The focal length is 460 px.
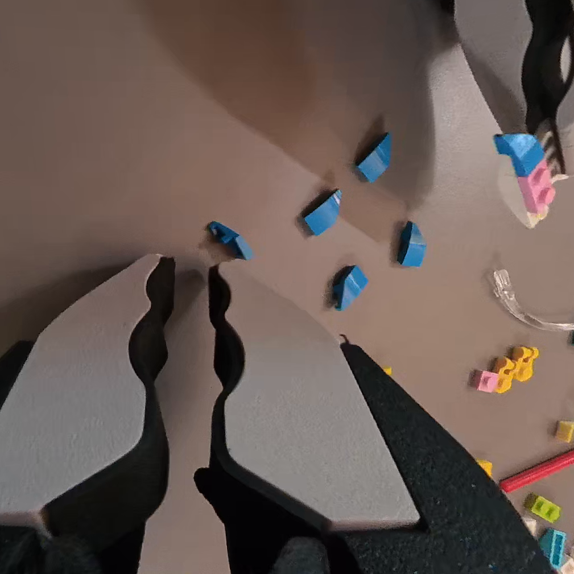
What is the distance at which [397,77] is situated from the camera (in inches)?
6.76

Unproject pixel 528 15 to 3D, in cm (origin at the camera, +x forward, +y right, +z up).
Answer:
(14.4, 6.2, 7.3)

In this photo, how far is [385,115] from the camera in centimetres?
17.2

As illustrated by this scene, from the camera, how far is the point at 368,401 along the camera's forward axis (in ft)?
0.281

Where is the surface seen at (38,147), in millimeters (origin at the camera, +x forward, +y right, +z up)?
(120, -71, 40)

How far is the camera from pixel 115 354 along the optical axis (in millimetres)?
85

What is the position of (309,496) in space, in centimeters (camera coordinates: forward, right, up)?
(6.7, 0.3, -3.0)

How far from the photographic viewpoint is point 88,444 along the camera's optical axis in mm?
67

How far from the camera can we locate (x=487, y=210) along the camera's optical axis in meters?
0.198

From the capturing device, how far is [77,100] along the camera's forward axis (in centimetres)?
12.3

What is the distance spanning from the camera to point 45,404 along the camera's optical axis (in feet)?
0.235

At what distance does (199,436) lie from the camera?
0.154 meters
